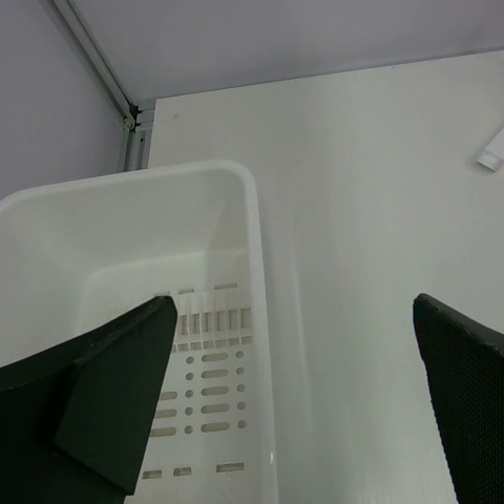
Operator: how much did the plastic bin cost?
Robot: Can't tell its price from a photo.
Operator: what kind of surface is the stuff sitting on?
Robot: It's a plain white tabletop with light grey panels behind it.
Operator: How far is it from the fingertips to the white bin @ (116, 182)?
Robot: approx. 32.2 centimetres
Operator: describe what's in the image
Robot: A white plastic bin with slots and holes in its base sits on a white table, with a small white object partly in view at the right edge and black gripper fingers in the foreground.
